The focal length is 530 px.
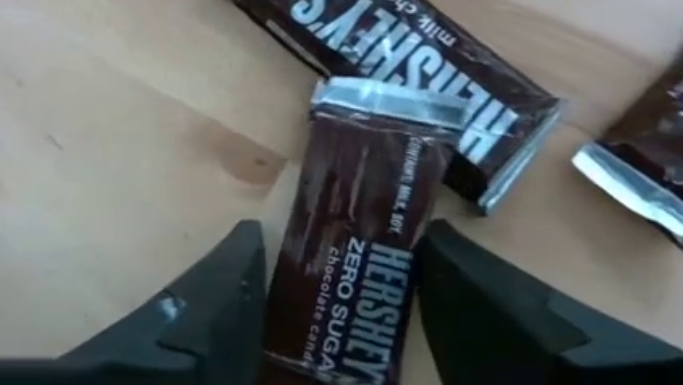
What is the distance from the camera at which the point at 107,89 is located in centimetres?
11.3

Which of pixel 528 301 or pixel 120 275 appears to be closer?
pixel 528 301

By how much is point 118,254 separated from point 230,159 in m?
0.03

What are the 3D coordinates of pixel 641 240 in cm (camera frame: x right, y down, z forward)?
(6.1, 1.0, 11.3)

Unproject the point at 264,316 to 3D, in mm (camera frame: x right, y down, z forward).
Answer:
(-15, 23, 100)

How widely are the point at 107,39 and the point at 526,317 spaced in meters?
0.10

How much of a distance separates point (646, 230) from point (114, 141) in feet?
0.37

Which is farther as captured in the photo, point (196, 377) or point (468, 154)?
point (468, 154)

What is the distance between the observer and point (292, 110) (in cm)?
11.4

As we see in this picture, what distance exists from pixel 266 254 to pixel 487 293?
4.7cm

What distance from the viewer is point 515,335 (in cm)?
7.1

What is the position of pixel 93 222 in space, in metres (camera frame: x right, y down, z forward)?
(-0.053, 0.006, 0.108)

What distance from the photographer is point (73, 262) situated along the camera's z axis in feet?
0.35

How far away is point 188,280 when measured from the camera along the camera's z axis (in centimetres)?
7.7

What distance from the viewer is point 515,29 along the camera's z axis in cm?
12.0

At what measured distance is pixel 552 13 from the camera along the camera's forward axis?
0.12 metres

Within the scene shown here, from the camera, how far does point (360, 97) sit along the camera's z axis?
0.10 metres

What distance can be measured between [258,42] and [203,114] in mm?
21

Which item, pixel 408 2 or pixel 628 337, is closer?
pixel 628 337

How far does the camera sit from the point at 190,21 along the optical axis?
116mm

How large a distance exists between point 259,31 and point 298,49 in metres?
0.01
